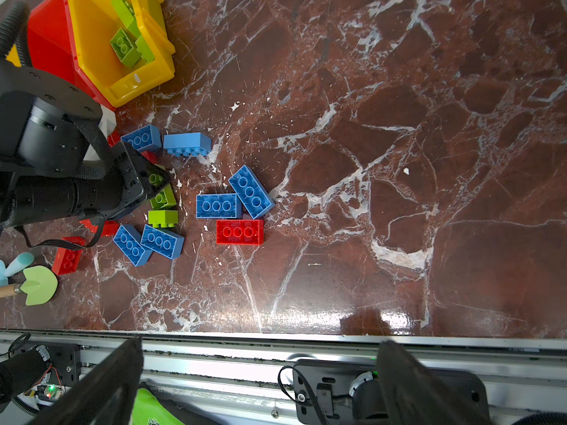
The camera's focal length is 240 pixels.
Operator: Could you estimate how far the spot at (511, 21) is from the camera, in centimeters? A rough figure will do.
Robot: 28 centimeters
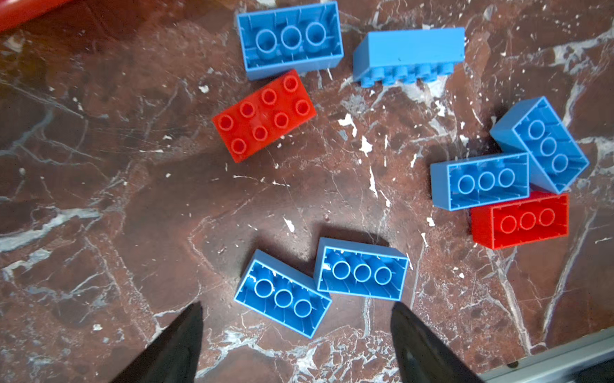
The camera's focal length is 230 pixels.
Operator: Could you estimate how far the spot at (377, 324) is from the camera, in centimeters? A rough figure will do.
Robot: 21 centimeters
